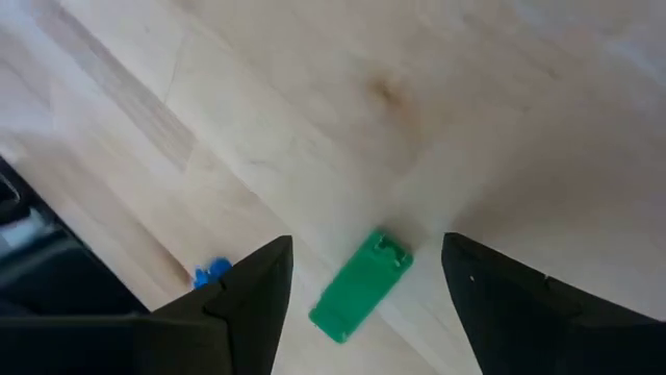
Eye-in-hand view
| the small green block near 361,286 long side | 4.1 centimetres |
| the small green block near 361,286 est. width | 1.7 centimetres |
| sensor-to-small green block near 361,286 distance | 11.7 centimetres |
